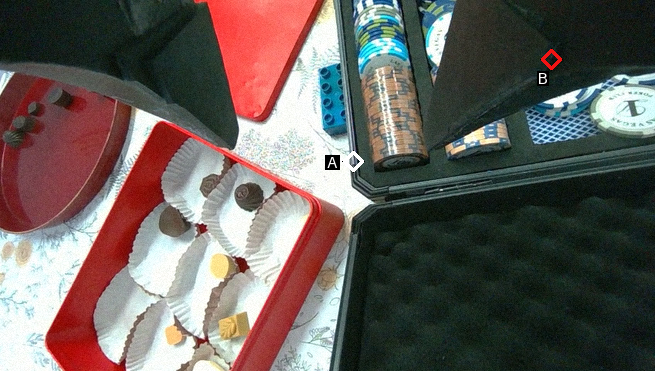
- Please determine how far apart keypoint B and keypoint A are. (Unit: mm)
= 187
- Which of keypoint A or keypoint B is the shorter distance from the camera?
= keypoint B
